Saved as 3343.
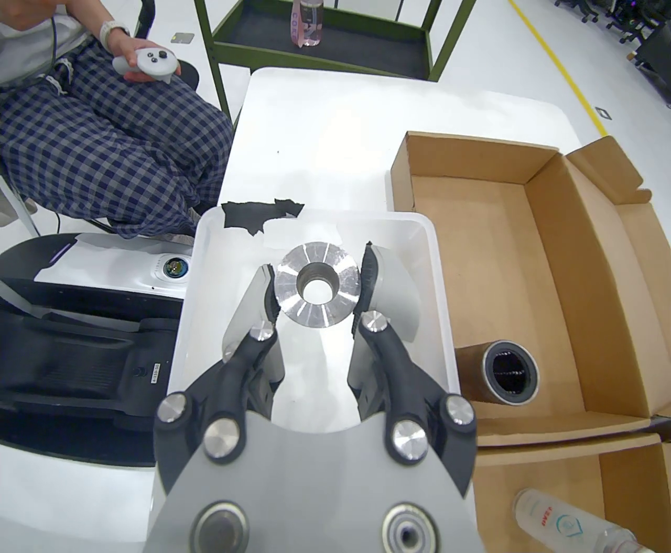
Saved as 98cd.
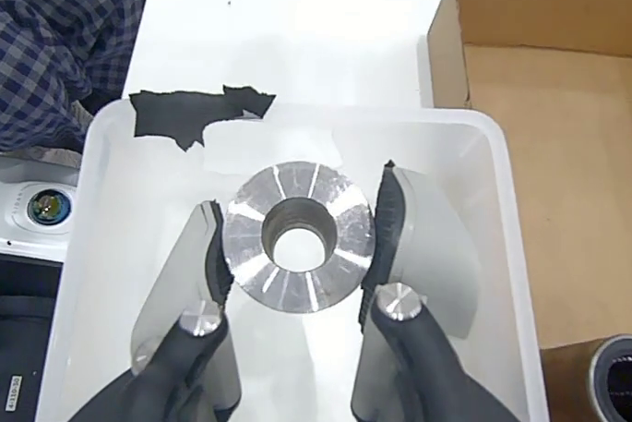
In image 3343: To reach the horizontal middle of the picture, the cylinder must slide left.
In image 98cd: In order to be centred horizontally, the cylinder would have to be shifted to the left.
